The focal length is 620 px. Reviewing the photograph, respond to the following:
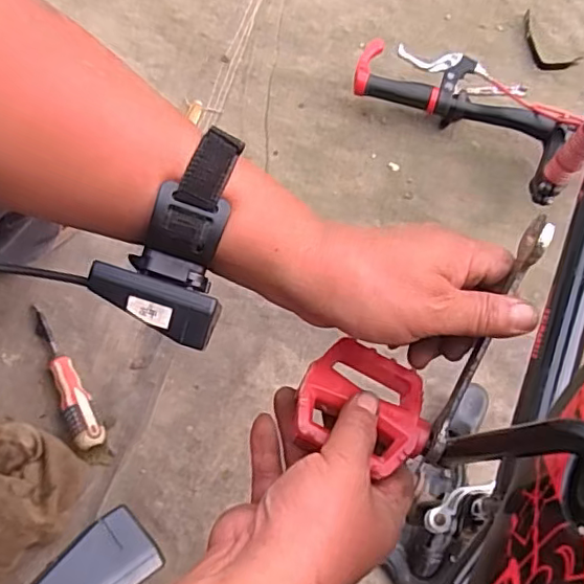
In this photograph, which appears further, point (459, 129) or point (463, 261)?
point (459, 129)

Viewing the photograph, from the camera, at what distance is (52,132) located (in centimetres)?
28.1

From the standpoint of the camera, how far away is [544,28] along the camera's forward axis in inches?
35.67

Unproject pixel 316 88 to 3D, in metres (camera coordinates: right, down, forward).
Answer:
(0.035, -0.288, 0.875)

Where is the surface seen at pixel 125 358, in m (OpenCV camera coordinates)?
(-0.201, 0.080, 0.746)

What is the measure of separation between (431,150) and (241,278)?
58.3cm

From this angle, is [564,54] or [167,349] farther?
[564,54]

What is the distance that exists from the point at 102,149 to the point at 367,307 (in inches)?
5.92

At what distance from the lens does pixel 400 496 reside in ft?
1.122

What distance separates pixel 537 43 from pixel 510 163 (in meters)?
0.205

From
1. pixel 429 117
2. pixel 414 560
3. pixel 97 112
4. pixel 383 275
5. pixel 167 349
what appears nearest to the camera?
pixel 97 112

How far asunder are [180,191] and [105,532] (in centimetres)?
15.6

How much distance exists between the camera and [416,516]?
624 millimetres

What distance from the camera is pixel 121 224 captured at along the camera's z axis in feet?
1.033

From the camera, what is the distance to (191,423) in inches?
28.33

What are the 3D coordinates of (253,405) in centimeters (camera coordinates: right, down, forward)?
(-4.5, 13.3, 72.4)

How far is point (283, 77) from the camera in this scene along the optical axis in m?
0.879

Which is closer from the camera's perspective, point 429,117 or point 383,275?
point 383,275

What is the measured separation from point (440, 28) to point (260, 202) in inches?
28.52

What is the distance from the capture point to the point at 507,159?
839mm

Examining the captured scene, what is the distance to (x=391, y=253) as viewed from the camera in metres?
0.318

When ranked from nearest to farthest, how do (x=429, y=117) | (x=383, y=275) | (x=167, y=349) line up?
(x=383, y=275)
(x=167, y=349)
(x=429, y=117)

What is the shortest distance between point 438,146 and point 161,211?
24.66 inches
